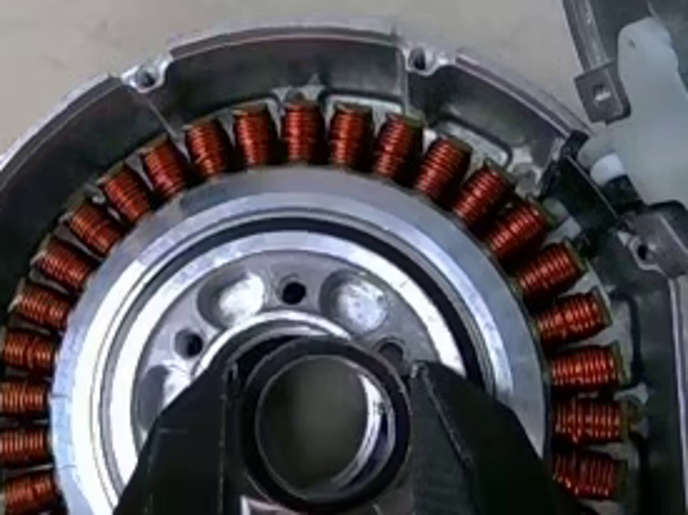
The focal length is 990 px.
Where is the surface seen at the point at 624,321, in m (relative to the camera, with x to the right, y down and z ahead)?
(0.031, 0.007, 0.116)

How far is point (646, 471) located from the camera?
0.370 feet

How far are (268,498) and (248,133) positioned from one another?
0.143 feet

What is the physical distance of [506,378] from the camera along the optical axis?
11.4 centimetres

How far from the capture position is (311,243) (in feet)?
0.386

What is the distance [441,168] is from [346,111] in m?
0.014

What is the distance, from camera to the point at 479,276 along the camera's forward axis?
0.117 m

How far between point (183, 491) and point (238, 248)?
4.8cm

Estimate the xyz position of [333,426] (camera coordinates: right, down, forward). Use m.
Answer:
(-0.001, 0.019, 0.110)

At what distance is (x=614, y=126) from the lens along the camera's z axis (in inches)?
3.92

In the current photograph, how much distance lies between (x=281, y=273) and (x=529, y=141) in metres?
0.032

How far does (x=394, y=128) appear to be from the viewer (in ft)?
0.397

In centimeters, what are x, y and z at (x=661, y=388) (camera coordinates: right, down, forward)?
(3.4, 1.4, 11.1)

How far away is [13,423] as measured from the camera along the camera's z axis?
0.120 meters

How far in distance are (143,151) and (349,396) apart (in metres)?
0.041

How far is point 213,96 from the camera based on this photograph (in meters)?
0.124

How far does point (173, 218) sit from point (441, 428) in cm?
4.7

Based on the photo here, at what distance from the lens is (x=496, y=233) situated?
11.9 centimetres
